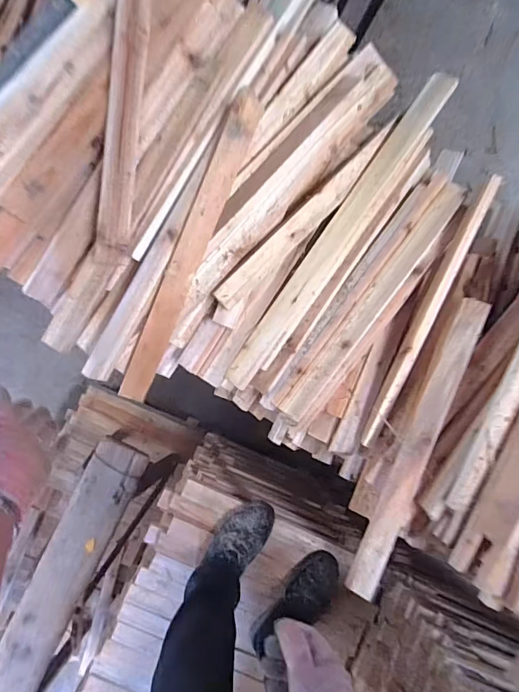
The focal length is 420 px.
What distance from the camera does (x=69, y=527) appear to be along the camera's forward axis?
1.239 meters

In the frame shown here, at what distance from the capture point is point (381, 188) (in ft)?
2.359

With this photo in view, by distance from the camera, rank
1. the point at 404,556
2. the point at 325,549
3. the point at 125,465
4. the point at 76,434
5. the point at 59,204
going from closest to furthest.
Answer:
the point at 59,204, the point at 325,549, the point at 404,556, the point at 125,465, the point at 76,434

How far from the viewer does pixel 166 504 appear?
3.138 feet

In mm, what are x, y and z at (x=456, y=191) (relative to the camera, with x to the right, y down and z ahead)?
(340, -267, 731)

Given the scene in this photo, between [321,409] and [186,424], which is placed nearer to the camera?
[321,409]

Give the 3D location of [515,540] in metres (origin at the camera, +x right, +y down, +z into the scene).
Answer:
(0.351, 0.267, 0.581)

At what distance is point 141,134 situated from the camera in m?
0.616

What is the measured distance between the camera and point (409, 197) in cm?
75.7

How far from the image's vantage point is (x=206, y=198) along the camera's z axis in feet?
2.087

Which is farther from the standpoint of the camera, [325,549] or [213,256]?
[325,549]

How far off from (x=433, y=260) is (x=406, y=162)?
0.174 m

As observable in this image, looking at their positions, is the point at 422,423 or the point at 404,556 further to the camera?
the point at 404,556

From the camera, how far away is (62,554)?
1.240 metres

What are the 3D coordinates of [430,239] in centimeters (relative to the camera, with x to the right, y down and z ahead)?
(29.6, -18.5, 73.5)

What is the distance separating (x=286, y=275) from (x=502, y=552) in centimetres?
53.4

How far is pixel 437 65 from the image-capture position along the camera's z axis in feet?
6.414

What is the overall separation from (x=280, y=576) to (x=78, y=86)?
3.258 ft

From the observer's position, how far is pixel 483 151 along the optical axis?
5.999 feet

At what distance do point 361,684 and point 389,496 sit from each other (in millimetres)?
517

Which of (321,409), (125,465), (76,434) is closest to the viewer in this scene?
(321,409)

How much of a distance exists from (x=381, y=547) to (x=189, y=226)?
58.2 cm

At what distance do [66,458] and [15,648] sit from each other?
64.7cm
